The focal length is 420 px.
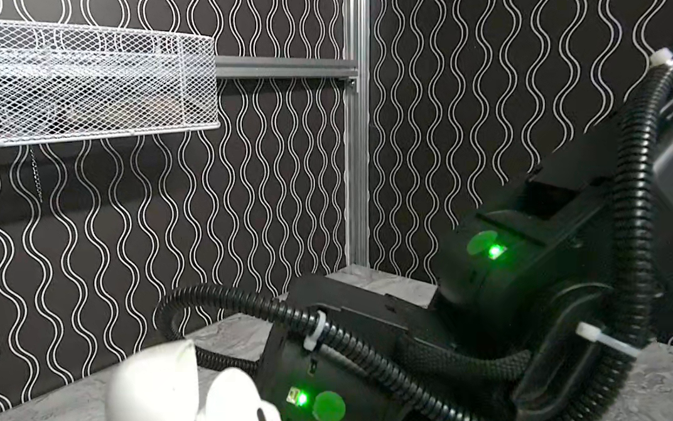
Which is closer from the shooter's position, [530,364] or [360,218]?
[530,364]

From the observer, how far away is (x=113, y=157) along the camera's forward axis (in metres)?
0.571

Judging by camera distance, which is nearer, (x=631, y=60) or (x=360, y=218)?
(x=631, y=60)

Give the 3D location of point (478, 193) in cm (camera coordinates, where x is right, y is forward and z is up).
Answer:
(24.1, 84.0, 2.5)

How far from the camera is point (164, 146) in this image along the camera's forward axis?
0.634 meters

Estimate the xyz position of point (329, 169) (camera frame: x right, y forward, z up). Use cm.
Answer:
(-2.7, 94.4, 8.0)

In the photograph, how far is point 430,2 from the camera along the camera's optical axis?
843mm

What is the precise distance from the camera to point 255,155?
2.563 ft

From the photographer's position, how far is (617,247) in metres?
0.178

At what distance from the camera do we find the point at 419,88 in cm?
88.4

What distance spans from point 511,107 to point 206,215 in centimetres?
53.2

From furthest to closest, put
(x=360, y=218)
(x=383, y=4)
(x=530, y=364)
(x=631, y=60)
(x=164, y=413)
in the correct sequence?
(x=360, y=218), (x=383, y=4), (x=631, y=60), (x=530, y=364), (x=164, y=413)

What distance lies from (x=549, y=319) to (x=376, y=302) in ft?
0.230

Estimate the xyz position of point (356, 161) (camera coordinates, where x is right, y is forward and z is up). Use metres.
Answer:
(0.032, 0.980, 0.100)

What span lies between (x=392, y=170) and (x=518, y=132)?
0.824ft

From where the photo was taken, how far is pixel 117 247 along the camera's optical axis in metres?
0.580

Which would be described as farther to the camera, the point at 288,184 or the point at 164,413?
the point at 288,184

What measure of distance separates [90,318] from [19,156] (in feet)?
0.765

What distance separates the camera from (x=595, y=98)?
70.8 cm

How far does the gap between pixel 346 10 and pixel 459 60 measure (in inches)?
10.26

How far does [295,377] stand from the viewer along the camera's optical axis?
0.597 ft

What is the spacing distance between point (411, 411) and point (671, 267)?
4.36 inches

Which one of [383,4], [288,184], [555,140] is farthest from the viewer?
[383,4]
